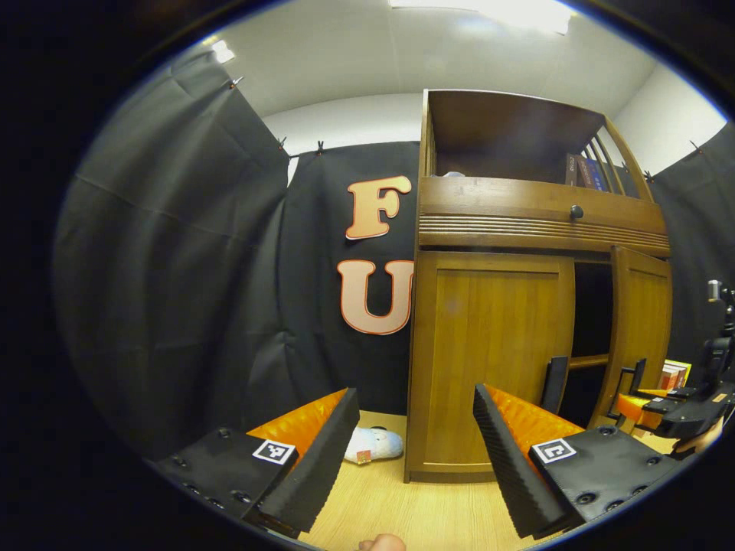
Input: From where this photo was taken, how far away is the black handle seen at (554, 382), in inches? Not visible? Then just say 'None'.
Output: 10.4 in
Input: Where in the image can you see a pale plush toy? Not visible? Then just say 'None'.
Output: (374, 445)
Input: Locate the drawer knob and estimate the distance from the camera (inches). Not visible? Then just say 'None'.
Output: (576, 212), 11.1 in
